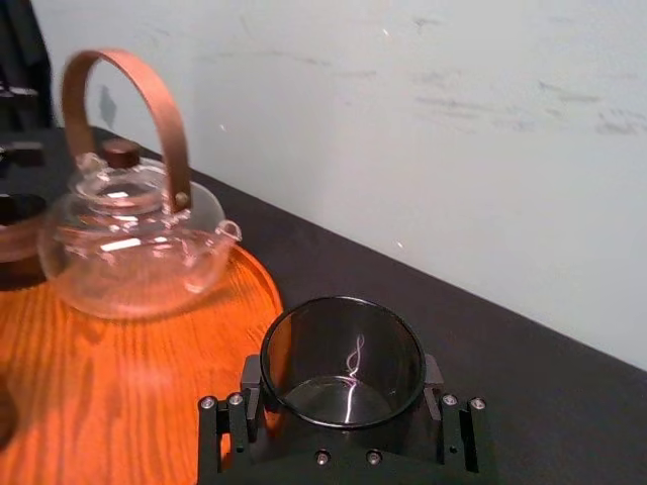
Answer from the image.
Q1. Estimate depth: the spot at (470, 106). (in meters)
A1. 0.330

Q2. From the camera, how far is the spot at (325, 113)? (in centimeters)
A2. 42.8

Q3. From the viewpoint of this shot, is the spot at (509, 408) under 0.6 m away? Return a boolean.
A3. true

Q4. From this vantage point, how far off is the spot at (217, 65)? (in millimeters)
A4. 510

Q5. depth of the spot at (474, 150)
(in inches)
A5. 13.4

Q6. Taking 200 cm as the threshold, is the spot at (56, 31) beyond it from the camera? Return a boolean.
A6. false

